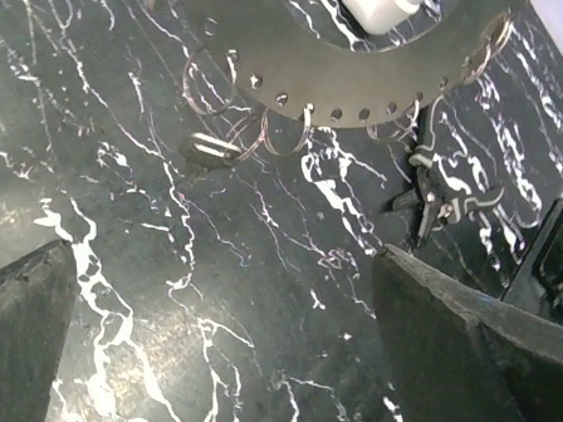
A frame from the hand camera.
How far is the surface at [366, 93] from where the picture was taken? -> Approx. 18.6 cm
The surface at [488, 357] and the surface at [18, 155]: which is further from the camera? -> The surface at [18, 155]
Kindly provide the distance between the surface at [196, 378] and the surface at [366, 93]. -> Approx. 19.8 cm
